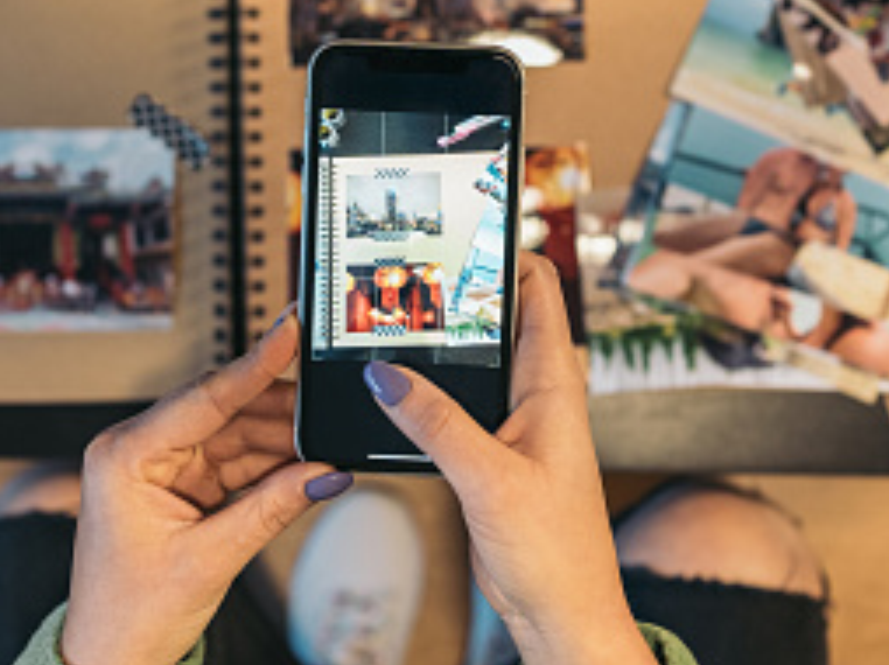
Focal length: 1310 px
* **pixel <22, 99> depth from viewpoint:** 61.7 cm
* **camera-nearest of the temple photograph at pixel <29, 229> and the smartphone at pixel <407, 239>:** The smartphone
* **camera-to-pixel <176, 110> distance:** 61.6 cm
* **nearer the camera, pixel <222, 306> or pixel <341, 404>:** Pixel <341, 404>
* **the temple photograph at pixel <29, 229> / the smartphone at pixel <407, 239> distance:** 24.3 cm
